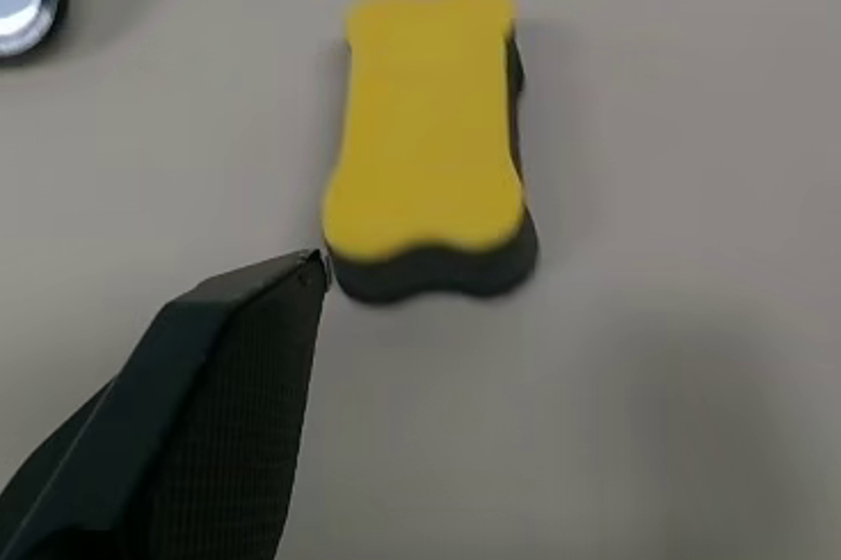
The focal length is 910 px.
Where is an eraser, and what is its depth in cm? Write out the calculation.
Pixel: (426, 145)
Edges: (336, 153), (518, 139)
Span in pixels = √((518 − 336)² + (153 − 139)²) = 183 px
Physical span ≈ 3.5 cm
Distance from the camera = focal length × physical span / span in pixels = 910 × 3.5 / 183 = 17.4 cm
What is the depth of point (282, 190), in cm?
19.2
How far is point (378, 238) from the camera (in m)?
0.159
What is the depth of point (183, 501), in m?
0.065
